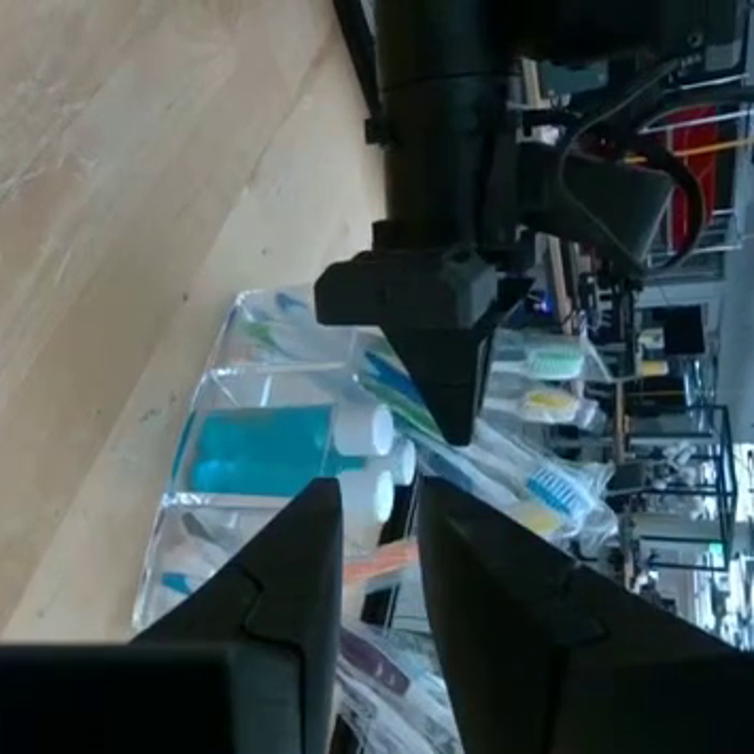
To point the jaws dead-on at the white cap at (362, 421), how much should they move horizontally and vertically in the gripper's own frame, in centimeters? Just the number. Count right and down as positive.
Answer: [1.1, 6.1]
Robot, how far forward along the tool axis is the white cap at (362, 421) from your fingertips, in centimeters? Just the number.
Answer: 17.2
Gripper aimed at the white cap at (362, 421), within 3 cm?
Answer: no
